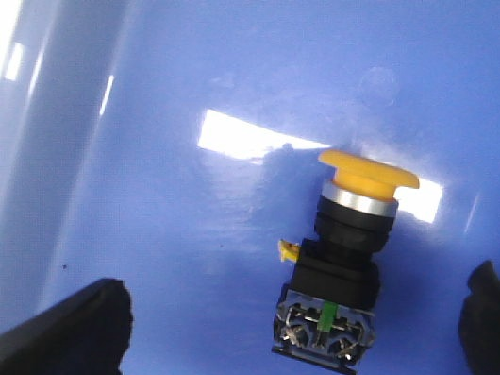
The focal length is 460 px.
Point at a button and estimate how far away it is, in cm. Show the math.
Pixel: (339, 260)
Edges: (308, 361), (362, 157)
Apparent size = sqrt((362 - 308)^2 + (361 - 157)^2) = 211 px
Physical size: about 7.7 cm
Depth = focal length * physical size / apparent size = 460 * 7.7 / 211 = 16.8 cm
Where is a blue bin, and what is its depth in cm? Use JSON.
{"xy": [142, 237], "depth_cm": 19.6}
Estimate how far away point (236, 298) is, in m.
0.197
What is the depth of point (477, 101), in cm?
18.4
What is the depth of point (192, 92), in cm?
19.0
